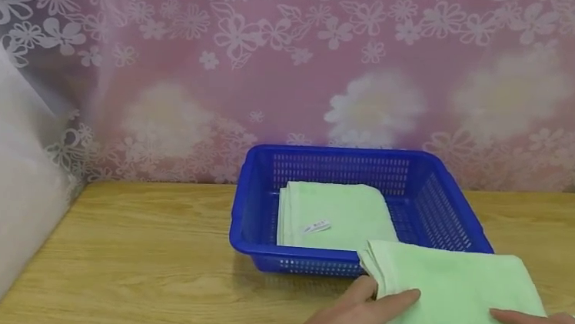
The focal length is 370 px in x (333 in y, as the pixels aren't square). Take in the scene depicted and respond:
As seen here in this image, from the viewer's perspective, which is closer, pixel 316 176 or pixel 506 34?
pixel 506 34

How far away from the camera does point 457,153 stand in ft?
2.386

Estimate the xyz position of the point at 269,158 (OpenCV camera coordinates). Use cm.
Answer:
(-3.5, -0.7, 70.8)

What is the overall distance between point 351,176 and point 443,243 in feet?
0.661

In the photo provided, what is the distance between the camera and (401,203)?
2.478 ft

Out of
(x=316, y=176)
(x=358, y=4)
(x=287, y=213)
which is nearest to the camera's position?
(x=358, y=4)

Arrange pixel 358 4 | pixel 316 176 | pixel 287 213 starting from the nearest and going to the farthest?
pixel 358 4, pixel 287 213, pixel 316 176

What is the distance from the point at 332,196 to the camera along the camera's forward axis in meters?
0.673

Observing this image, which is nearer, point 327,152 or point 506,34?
point 506,34

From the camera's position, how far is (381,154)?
2.315ft

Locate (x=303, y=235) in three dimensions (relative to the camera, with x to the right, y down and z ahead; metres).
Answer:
(0.024, 0.126, 0.612)

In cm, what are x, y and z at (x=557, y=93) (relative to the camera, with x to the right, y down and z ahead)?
(44.3, -12.5, 63.3)

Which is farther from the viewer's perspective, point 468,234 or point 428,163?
point 428,163

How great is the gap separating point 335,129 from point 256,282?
1.031ft

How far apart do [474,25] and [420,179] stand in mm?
316

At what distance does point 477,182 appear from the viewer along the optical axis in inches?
30.61

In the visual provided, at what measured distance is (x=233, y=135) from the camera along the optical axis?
2.268ft

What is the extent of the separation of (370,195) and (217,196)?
0.974 feet

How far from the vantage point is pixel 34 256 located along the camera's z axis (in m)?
0.606

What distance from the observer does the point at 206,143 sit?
69.6cm

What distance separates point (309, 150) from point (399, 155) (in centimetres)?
16.4

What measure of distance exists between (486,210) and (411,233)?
17.1 cm

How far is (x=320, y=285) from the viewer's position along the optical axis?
599 millimetres
